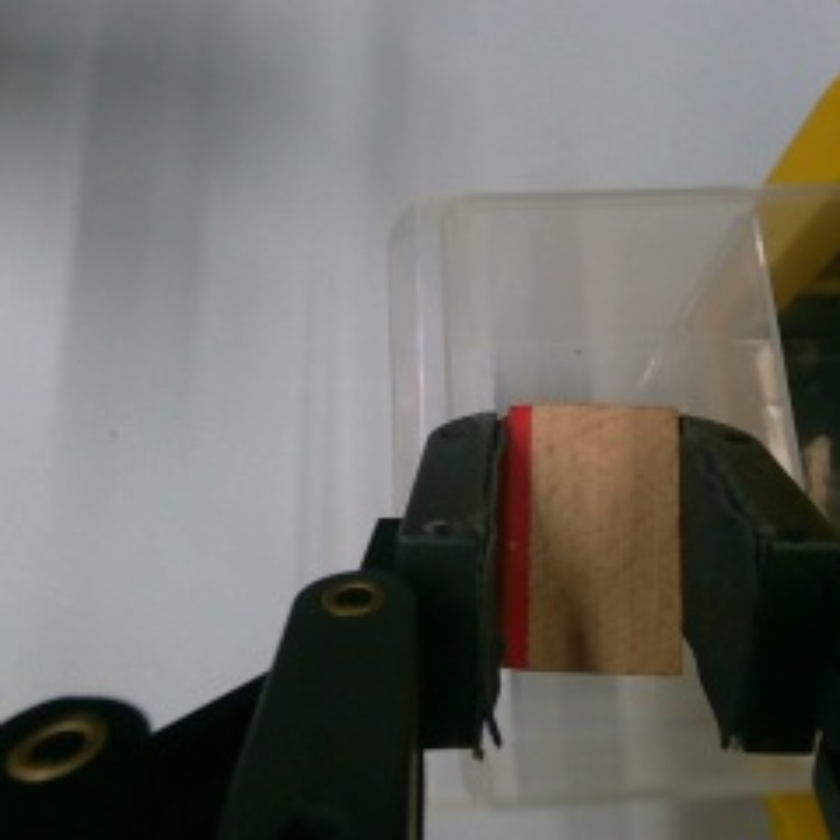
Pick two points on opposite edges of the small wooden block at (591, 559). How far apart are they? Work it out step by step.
True size ≈ 2.7 cm
Opposite edges: (591, 407), (591, 670)
Size in pixels = 670 - 407 = 263 px
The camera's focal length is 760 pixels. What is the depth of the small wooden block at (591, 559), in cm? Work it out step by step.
Distance = focal length × true size / size in pixels = 760 × 2.7 / 263 = 7.8 cm
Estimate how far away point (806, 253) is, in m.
0.19
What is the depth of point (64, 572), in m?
0.23
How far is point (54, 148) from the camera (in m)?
0.27
